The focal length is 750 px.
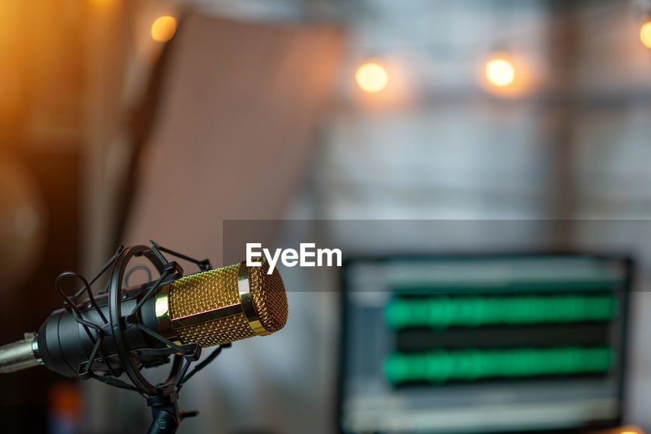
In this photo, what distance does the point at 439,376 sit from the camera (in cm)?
126

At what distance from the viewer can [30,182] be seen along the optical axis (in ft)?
7.36

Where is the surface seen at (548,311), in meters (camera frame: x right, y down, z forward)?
(0.39, 0.16, 1.29)

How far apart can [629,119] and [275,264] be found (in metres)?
1.25

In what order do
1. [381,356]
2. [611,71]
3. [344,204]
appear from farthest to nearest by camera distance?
1. [344,204]
2. [611,71]
3. [381,356]

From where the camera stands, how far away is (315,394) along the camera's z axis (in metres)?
2.01

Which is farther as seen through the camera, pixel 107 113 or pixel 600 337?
pixel 107 113

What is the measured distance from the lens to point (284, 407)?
206 cm

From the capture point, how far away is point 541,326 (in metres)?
1.28

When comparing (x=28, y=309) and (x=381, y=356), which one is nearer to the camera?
(x=381, y=356)

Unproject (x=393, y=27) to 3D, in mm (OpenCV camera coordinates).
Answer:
(168, -464, 1868)

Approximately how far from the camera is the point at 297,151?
68.5 inches

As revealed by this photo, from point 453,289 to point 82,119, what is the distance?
1.49 metres

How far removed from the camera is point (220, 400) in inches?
83.4

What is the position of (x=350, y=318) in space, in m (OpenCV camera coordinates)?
(0.04, 0.17, 1.22)

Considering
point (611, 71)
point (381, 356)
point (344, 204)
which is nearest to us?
point (381, 356)

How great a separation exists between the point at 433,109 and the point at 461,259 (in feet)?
2.20

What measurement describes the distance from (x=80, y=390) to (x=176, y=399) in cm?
169

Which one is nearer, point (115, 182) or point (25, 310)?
point (115, 182)

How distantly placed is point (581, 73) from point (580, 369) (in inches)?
27.4

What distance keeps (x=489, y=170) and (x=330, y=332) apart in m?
0.59

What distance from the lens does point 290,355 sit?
2035 millimetres

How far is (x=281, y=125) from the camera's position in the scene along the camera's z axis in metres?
1.64
